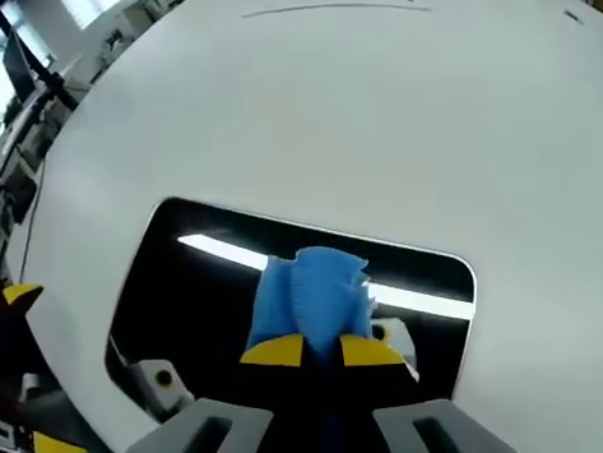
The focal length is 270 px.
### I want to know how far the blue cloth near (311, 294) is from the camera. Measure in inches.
4.3in.

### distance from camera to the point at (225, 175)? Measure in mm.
200mm.

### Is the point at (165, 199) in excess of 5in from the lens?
Yes.

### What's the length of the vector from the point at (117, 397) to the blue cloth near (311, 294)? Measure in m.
0.195m.

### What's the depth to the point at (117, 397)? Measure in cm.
14.7cm.

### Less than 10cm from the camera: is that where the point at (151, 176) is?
No.

